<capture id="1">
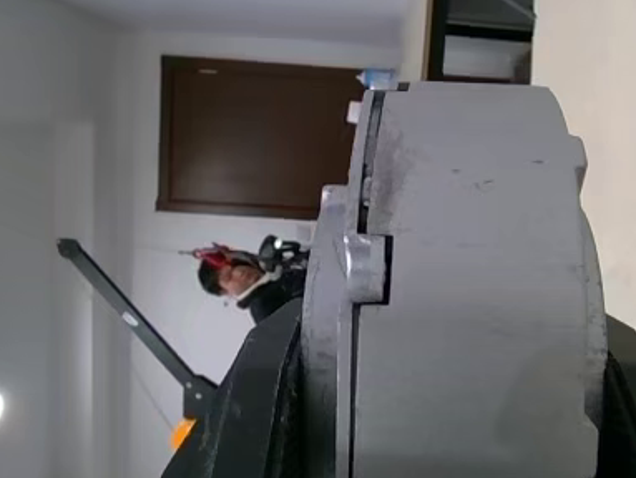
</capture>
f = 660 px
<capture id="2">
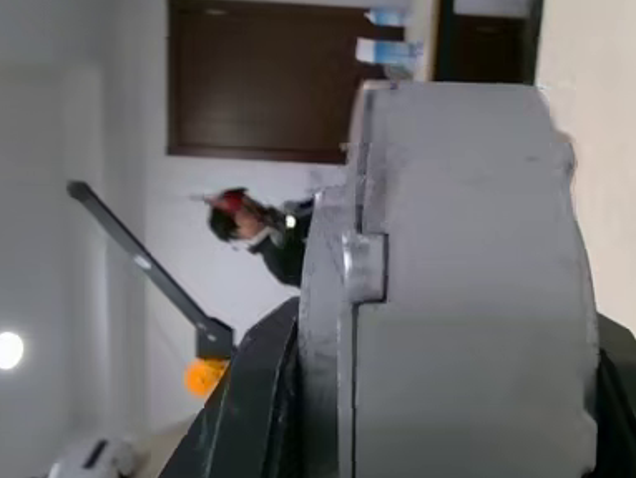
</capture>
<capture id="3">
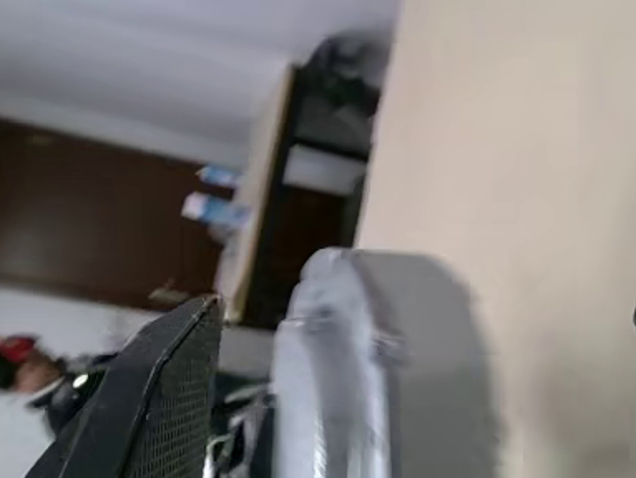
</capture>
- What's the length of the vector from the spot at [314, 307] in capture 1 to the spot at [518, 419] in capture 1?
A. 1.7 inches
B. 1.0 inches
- B. 1.0 inches
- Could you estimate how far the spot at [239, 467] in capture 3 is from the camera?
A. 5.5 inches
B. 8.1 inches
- B. 8.1 inches
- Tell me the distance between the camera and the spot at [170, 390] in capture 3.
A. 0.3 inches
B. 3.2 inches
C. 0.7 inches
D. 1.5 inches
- B. 3.2 inches
